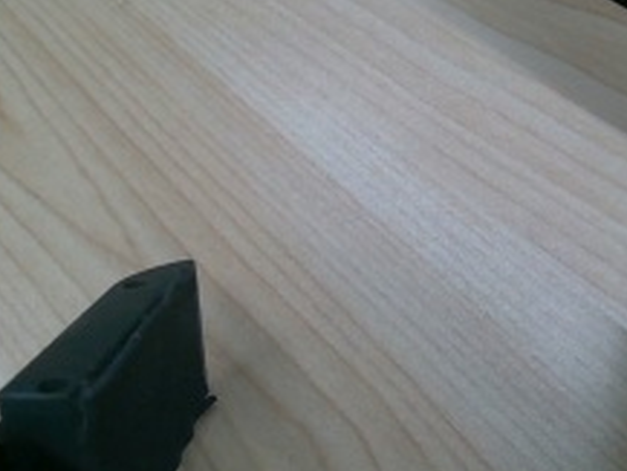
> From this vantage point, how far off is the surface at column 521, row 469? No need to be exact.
9 cm.
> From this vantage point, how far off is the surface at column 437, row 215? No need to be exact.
12 cm.
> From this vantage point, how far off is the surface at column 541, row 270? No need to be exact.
11 cm.
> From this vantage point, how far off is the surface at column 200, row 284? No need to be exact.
12 cm.
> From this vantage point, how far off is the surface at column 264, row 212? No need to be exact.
12 cm.
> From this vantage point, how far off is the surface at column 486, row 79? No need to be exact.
13 cm.
